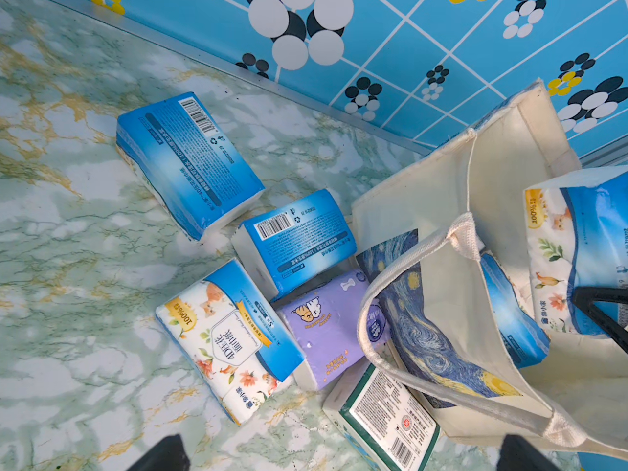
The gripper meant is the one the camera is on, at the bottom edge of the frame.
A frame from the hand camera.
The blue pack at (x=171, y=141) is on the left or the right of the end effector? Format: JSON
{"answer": "left"}
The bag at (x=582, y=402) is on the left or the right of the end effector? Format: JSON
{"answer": "right"}
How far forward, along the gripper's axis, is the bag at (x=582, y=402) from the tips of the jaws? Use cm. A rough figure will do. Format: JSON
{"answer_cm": 20}
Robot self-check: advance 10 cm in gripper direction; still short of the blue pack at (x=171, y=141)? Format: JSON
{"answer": true}
